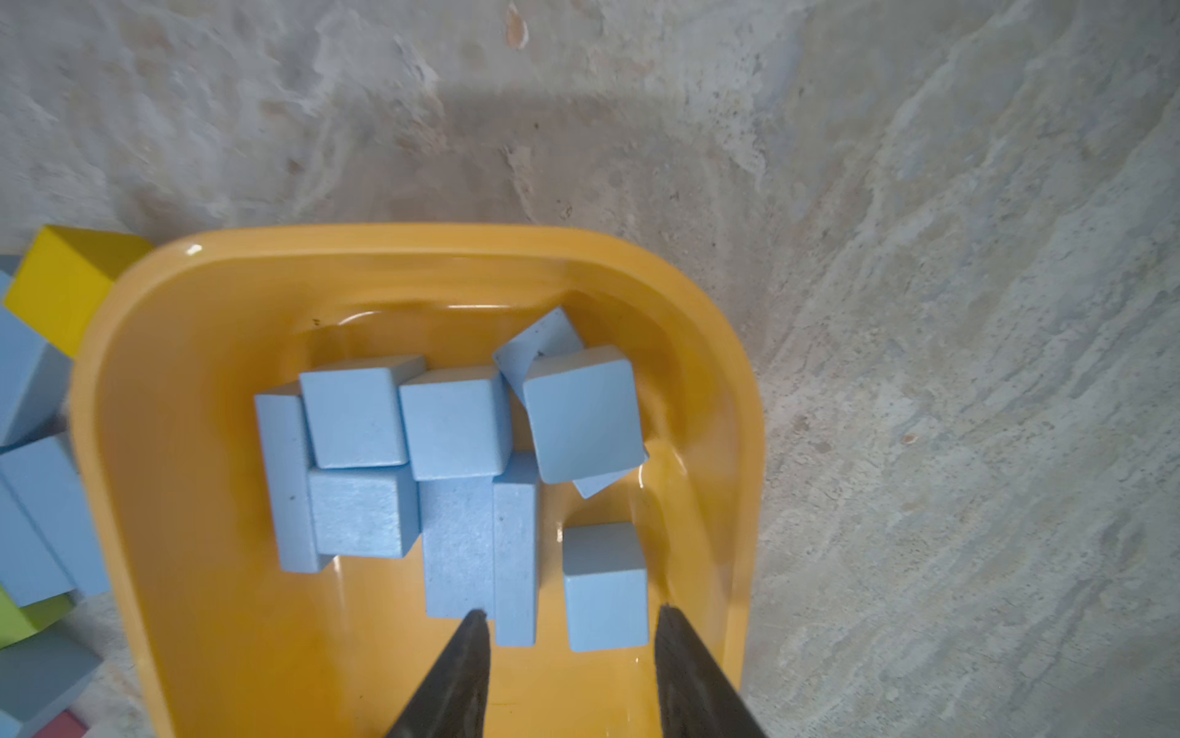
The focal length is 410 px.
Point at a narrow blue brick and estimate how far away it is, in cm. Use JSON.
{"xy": [280, 403], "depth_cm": 13.2}
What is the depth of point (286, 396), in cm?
13.2
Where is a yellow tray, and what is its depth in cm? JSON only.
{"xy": [268, 652], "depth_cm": 15.0}
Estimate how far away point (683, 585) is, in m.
0.143
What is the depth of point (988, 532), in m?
0.174
